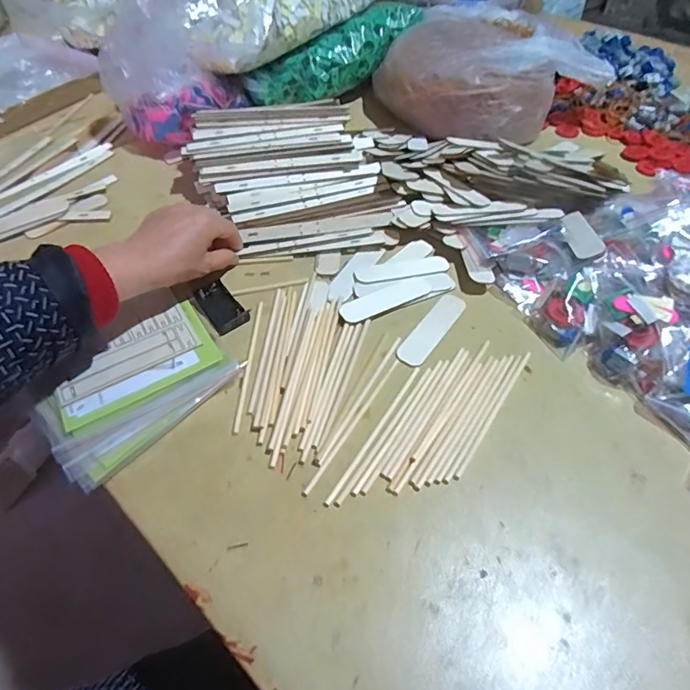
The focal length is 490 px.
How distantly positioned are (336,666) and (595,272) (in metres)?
0.41

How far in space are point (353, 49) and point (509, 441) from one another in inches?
24.38

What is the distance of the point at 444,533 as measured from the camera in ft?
1.21

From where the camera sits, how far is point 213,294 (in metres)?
0.50

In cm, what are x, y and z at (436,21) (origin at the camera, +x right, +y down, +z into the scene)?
(13.6, -48.4, 70.0)

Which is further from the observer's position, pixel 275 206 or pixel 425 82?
pixel 425 82

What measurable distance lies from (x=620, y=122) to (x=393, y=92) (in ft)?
1.12

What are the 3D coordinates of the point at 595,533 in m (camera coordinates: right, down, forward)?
(0.181, 0.136, 0.371)

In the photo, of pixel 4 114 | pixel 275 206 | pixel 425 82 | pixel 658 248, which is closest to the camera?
pixel 658 248

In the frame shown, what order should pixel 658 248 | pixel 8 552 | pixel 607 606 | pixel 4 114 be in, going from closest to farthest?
pixel 607 606, pixel 658 248, pixel 4 114, pixel 8 552

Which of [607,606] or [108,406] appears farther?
[108,406]

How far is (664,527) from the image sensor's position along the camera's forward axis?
1.233 ft

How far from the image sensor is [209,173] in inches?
22.58

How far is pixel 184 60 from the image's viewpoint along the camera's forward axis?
61.0 cm

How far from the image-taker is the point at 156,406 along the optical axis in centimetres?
41.2

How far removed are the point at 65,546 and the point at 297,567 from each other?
874 mm

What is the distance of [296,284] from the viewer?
51.6 cm

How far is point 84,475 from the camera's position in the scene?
14.81 inches

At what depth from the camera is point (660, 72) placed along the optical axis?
0.74 meters

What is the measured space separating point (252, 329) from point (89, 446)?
6.84 inches

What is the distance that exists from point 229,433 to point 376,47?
0.63m

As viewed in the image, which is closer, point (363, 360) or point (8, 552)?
point (363, 360)

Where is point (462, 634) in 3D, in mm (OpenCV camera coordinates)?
(75, 186, 332)
